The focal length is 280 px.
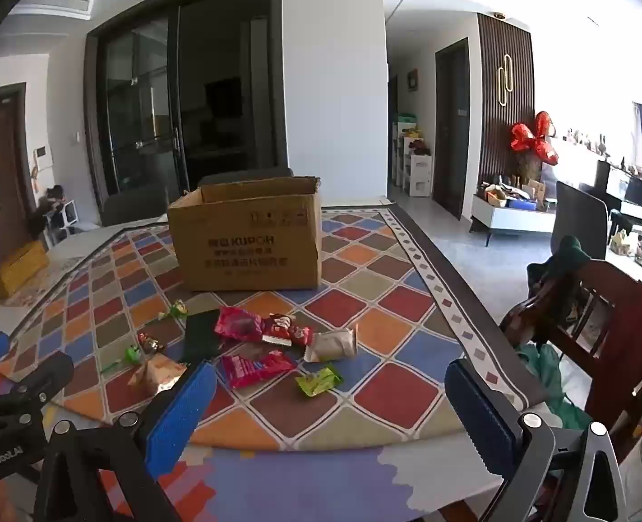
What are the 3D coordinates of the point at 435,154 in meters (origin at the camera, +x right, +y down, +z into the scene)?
(1.495, -1.425, 3.274)

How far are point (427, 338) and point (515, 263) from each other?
7.218ft

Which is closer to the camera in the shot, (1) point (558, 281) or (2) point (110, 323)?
(2) point (110, 323)

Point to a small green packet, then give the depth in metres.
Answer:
[320,382], 0.255 metres

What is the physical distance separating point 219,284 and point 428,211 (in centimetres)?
308.9

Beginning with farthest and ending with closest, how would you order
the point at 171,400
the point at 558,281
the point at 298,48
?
the point at 298,48
the point at 558,281
the point at 171,400

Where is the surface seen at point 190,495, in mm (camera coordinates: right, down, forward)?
(-113, 194, 151)

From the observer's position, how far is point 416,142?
354.3 cm

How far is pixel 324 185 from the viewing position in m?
1.648

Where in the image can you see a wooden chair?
[576, 350]

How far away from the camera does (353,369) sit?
282 millimetres

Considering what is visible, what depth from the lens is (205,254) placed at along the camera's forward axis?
1.314 feet

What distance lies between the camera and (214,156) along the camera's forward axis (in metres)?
2.001

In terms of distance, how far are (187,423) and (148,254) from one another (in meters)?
0.661

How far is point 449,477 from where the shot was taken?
0.525 feet

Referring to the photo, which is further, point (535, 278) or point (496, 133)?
point (496, 133)

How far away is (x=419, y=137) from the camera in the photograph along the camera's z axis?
3.627 meters

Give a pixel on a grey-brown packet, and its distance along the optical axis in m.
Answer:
(331,346), 0.291 m

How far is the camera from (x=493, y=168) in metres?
2.224

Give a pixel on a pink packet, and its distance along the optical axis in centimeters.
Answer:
(257, 368), 27.1 centimeters

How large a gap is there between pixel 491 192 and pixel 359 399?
2454mm
